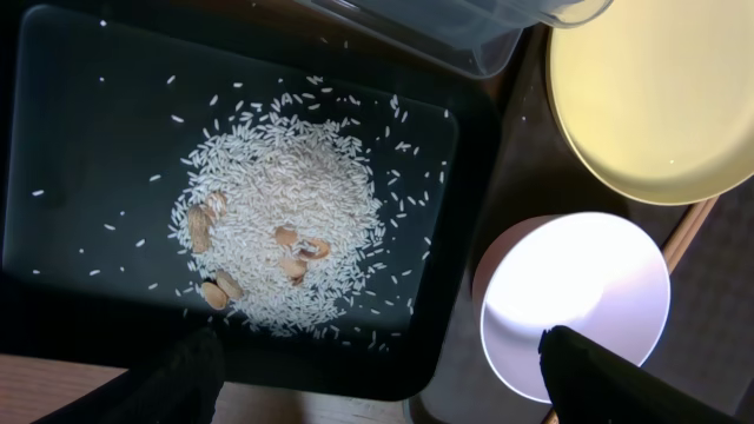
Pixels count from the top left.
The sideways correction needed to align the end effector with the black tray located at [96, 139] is 16 centimeters to the left.
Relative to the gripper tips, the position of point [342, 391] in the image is lower.
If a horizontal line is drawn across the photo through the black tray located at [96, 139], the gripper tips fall below it.
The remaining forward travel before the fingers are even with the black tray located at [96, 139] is 14 centimeters.
